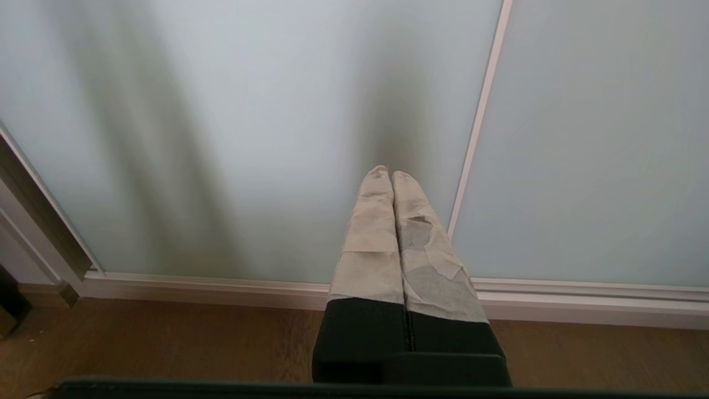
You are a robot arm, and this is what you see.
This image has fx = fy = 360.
(1) Guess how far the door located at (x=250, y=139) is from the lens. [centimeters] Number only.
Solution: 60.9
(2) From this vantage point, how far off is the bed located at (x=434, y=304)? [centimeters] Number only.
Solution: Not in frame
(3) Which sits further from the lens, pixel (x=475, y=84) or pixel (x=93, y=171)?
Solution: pixel (x=93, y=171)
(4) distance pixel (x=271, y=326) and pixel (x=420, y=139)
[centimeters] Number only.
Solution: 56.9
(5) How much distance separates the camera from the wooden floor located at (x=167, y=343)? [centimeters] Number only.
Solution: 82.1
